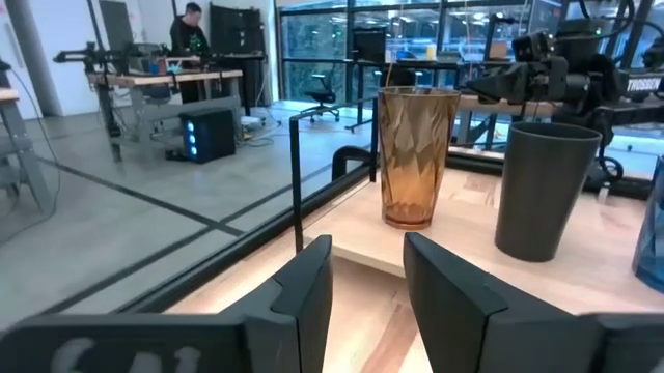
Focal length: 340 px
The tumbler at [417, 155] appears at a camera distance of 36 centimeters.
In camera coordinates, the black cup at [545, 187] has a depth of 30 centimeters.
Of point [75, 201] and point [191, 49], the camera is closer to point [75, 201].
